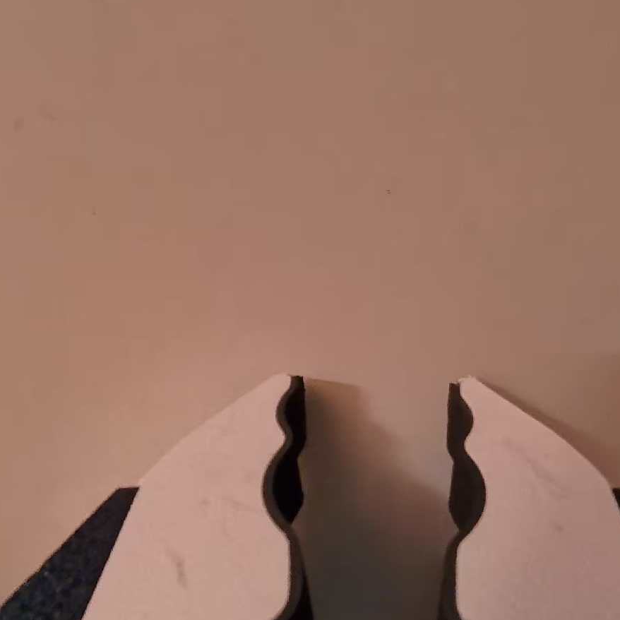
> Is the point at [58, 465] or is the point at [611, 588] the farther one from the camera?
the point at [58, 465]
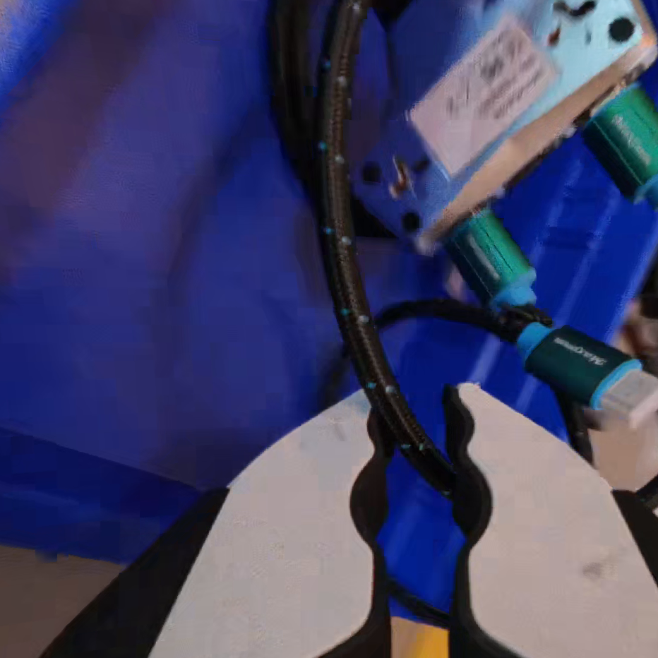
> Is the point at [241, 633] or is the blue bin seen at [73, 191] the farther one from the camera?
the blue bin seen at [73, 191]
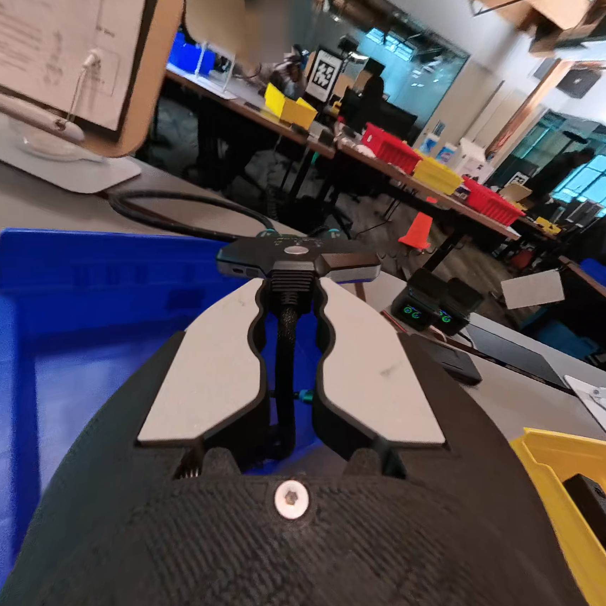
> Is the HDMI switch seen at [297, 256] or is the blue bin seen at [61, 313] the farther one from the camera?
the blue bin
